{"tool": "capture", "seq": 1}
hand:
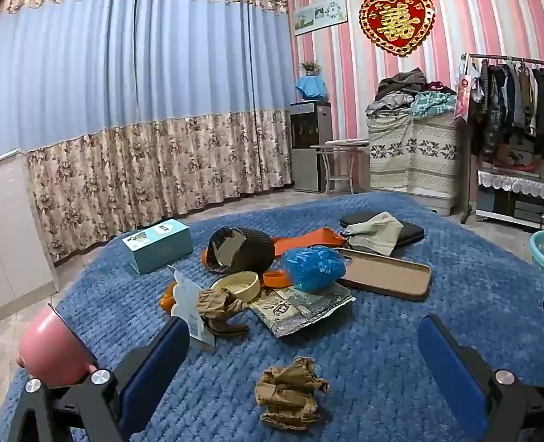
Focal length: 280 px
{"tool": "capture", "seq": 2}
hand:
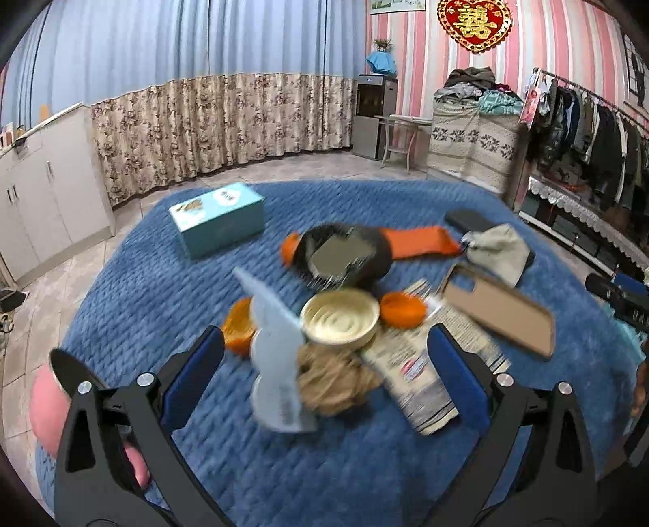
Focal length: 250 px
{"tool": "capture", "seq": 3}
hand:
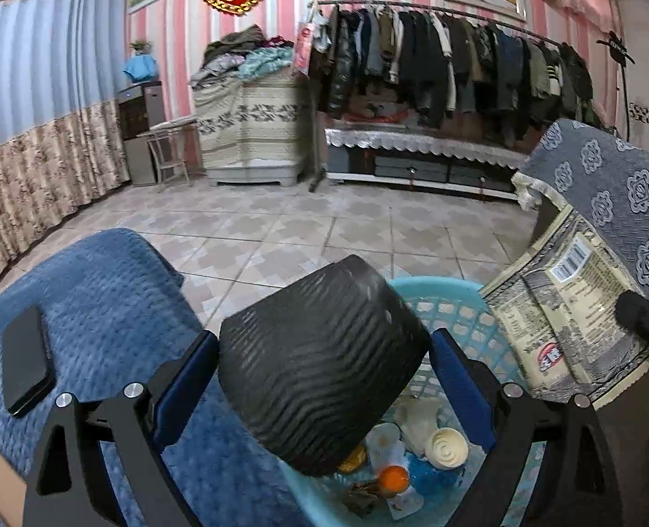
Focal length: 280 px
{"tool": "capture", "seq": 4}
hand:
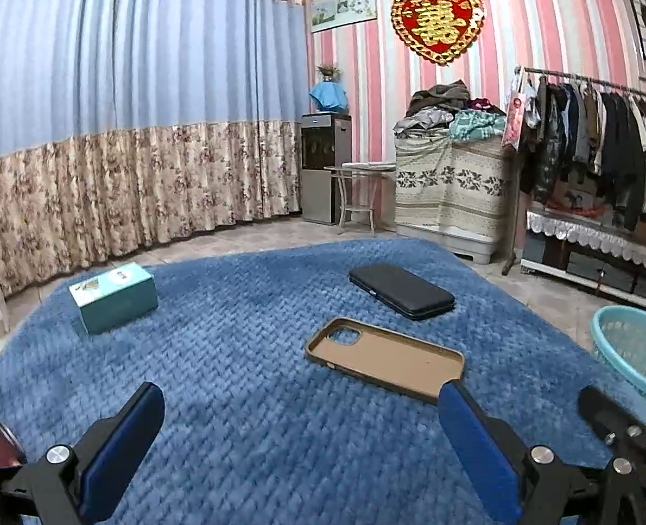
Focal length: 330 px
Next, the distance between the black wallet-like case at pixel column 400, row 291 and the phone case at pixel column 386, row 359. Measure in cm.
14
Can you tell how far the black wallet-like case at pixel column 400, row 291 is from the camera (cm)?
44
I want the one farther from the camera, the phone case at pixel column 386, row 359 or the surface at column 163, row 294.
surface at column 163, row 294
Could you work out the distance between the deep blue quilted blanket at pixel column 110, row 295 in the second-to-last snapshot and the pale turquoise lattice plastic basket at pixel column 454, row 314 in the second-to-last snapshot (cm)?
38
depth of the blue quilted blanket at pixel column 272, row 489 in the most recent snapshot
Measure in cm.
18
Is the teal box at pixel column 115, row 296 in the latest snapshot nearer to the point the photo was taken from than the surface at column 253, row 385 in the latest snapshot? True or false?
false
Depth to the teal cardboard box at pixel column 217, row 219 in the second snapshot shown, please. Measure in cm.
27
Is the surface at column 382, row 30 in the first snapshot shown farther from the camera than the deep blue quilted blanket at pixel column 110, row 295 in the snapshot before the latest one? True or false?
true
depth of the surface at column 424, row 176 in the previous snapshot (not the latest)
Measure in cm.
181
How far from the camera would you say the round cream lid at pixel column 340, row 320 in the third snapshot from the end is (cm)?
21
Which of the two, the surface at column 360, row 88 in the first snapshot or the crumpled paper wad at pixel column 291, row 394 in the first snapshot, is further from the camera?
surface at column 360, row 88 in the first snapshot
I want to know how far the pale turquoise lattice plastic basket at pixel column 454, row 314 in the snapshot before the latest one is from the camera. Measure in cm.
27
